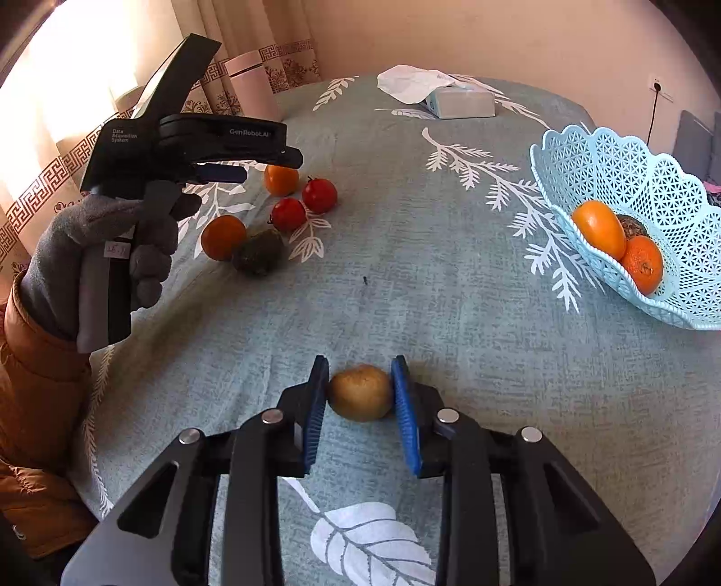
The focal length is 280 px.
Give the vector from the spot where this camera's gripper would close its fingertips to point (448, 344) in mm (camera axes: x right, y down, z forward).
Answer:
(46, -11, 8)

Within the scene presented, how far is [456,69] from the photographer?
75.4cm

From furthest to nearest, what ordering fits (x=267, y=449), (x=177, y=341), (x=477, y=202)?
(x=477, y=202) > (x=177, y=341) > (x=267, y=449)

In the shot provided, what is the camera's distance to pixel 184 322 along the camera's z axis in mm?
178

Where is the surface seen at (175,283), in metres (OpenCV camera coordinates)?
(-0.162, -0.011, 0.209)

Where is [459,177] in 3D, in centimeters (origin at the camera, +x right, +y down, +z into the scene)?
(9.4, -10.8, 22.5)

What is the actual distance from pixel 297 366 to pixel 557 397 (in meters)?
0.137

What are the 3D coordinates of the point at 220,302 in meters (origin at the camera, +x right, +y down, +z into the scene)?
(-0.099, 0.005, 0.183)

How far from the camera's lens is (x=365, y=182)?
0.243m

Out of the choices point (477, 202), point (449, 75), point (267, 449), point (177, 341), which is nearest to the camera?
point (267, 449)

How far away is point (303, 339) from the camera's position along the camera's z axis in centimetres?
15.2

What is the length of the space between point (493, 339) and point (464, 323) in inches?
0.73

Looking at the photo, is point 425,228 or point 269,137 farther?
point 425,228

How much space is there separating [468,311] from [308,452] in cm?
11.4

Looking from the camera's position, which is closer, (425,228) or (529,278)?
(529,278)

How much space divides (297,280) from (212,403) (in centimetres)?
9.7

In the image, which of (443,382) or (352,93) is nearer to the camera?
(443,382)

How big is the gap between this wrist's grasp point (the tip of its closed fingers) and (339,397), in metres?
0.023

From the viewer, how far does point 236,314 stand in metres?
0.173

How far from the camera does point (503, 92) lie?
0.362 meters

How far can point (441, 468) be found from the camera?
0.064 m

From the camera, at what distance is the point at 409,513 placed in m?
0.089

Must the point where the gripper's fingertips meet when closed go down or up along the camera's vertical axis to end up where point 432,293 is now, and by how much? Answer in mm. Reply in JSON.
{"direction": "up", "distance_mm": 38}

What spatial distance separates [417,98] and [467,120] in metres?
0.074

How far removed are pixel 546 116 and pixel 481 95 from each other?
14.4cm

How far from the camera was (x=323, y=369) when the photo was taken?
0.114m

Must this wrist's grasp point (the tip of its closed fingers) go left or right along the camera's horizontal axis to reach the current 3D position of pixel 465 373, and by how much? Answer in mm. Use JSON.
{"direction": "right", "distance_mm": 52}
